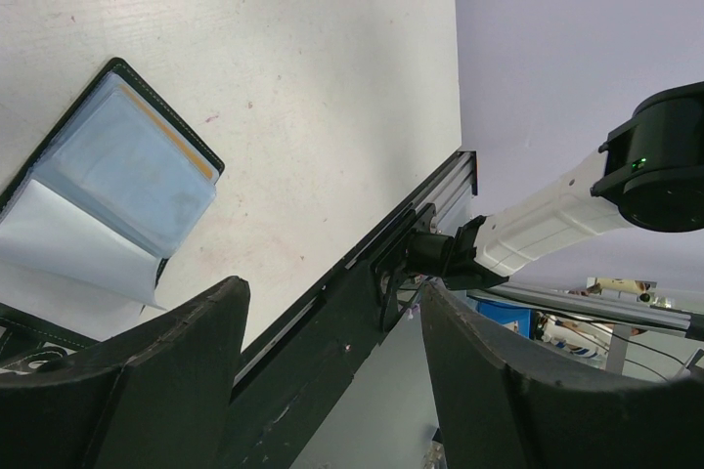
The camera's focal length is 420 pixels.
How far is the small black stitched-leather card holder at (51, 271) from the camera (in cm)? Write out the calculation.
Actual size ~ 16.1 cm
Opposite edges: (12, 332), (182, 120)
Apparent size = sqrt((182 - 12)**2 + (332 - 120)**2) = 272 px
Depth = focal length * actual size / apparent size = 420 * 16.1 / 272 = 24.9 cm
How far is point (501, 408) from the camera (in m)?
0.071
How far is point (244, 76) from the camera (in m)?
0.335
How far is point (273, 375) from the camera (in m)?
0.412
